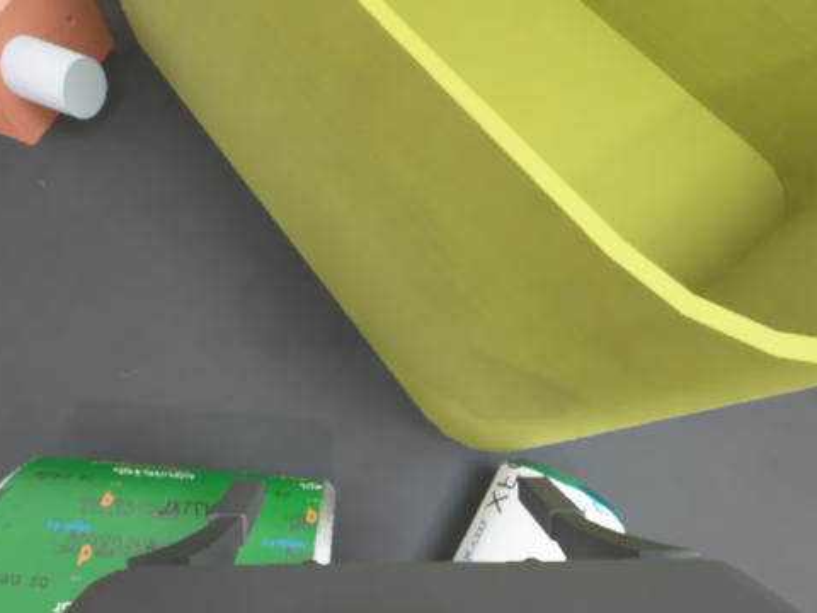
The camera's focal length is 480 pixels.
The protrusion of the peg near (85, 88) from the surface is 36 mm.
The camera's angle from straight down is 22 degrees.
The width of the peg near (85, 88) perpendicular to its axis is 32 mm.
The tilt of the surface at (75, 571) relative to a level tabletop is 2 degrees.
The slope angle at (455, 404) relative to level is 90 degrees.
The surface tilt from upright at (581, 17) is 90 degrees.
